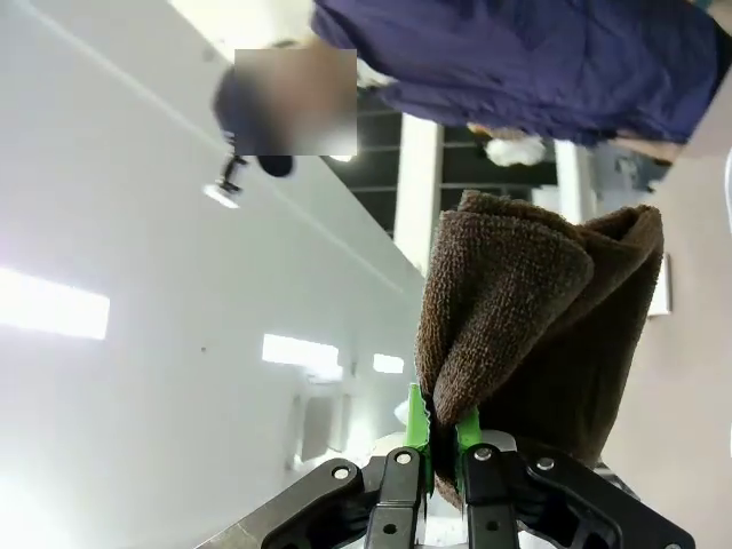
What distance separates the spot at pixel (168, 249) from the camera? [m] Tell me briefly.

Roughly 1.84 m from the viewpoint.

how far past the spot at pixel (666, 436) is the spot at pixel (257, 320), depth-wise
[m] Tell me briefly.

1.97 m farther.

Which has more distance from the camera: the spot at pixel (353, 311) or the spot at pixel (104, 264)? Tell me briefly.

The more distant is the spot at pixel (353, 311).

What's the distance to the spot at pixel (204, 295) from the camera position? [m] Tell me briefly.

Close to 2.07 m.

How much distance separates the camera from the spot at pixel (219, 347)? [m] Tell me briefly.

Maybe 2.18 m.

distance the spot at pixel (204, 295) and the spot at pixel (104, 264)
[m] Tell me briefly.

Best guess: 0.63 m.

